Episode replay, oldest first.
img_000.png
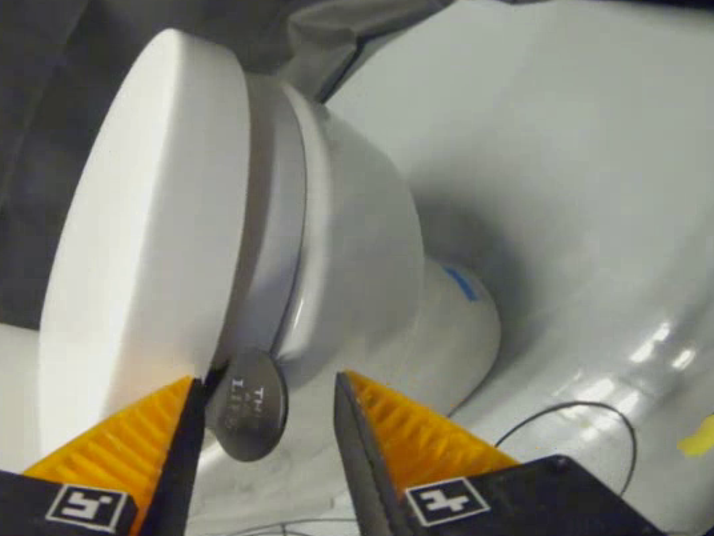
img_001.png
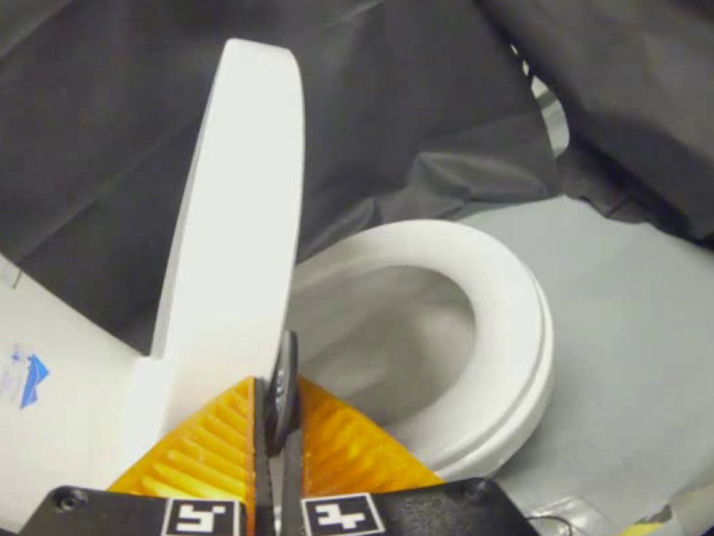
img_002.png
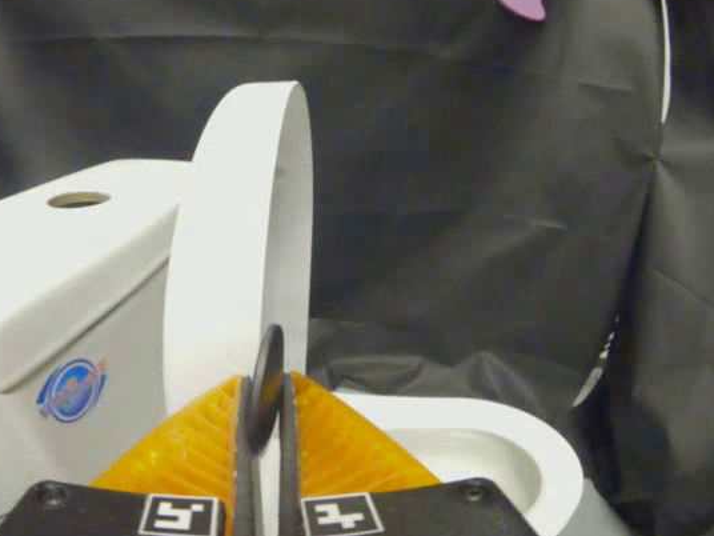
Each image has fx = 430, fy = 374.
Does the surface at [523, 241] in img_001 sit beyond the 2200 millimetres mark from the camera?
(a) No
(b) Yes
a
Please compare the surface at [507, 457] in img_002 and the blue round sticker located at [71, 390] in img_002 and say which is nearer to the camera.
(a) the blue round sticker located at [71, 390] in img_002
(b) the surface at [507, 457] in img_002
a
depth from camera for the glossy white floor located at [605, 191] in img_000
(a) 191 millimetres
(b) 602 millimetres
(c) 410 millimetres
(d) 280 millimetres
c
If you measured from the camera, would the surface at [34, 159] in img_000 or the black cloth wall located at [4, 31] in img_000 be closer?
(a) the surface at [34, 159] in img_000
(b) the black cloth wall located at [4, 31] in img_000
b
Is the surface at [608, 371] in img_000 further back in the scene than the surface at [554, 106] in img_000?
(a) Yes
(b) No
b
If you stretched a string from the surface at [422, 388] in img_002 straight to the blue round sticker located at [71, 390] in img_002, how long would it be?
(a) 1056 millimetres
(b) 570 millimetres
a
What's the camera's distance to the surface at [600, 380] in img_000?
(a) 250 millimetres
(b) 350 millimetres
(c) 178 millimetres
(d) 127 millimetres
b
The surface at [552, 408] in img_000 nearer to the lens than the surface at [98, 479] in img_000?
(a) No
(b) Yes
a
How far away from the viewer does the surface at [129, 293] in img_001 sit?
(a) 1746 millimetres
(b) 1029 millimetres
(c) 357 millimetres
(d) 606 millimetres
b
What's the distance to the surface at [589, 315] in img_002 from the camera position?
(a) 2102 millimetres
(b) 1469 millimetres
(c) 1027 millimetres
c
